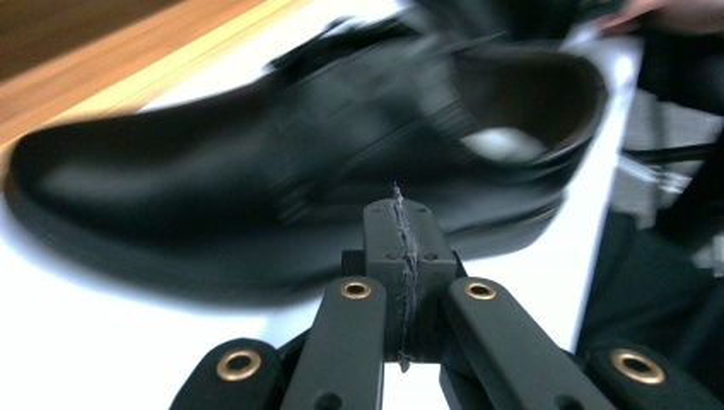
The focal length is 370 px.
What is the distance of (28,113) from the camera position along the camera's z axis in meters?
0.223

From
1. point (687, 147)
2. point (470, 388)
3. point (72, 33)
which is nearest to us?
point (470, 388)

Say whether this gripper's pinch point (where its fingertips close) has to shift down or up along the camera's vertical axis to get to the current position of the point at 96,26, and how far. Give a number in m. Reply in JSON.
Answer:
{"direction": "up", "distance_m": 0.142}

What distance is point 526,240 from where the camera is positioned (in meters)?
0.217

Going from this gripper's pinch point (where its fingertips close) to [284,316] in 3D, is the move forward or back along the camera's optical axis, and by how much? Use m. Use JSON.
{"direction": "forward", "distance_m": 0.067}

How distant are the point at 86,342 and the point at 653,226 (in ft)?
1.805

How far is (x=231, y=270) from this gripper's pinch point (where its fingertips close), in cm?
9.9

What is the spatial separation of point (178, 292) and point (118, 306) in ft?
0.086

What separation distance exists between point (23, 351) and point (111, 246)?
53 mm

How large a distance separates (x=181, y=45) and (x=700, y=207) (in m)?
0.524

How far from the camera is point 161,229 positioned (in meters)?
0.172

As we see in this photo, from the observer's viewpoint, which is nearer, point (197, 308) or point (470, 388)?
point (470, 388)

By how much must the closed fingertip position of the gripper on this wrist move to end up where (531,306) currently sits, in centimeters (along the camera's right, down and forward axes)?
(8.2, 4.9, 8.7)

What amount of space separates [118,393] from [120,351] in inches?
0.69

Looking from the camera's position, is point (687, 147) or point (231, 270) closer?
point (231, 270)

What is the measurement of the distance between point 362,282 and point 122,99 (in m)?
0.238

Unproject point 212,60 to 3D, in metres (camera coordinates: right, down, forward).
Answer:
(-0.111, -0.108, 0.276)

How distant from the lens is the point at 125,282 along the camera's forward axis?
0.177 metres

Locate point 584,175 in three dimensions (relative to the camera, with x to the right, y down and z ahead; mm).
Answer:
(158, -21, 259)

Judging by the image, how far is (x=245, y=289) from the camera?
0.178 meters

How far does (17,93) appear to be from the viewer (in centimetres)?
23.1

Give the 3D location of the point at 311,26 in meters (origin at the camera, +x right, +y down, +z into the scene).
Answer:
(-0.042, -0.154, 0.320)

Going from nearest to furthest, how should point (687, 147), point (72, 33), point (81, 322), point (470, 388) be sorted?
point (470, 388), point (81, 322), point (72, 33), point (687, 147)

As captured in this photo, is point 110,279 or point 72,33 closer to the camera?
point 110,279

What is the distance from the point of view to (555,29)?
13.20 inches

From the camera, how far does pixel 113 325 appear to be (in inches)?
6.58

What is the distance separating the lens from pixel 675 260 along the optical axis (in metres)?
0.366
